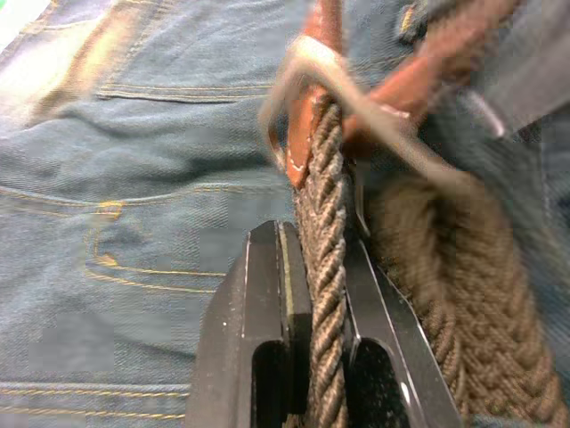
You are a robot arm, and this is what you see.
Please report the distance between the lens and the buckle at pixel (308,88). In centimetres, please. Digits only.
6.6
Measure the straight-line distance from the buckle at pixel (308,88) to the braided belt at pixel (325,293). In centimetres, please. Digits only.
3.8
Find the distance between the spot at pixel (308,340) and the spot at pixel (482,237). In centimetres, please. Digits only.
4.7
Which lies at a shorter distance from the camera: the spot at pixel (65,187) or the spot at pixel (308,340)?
spot at pixel (308,340)
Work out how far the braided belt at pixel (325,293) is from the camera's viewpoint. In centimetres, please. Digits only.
6.0
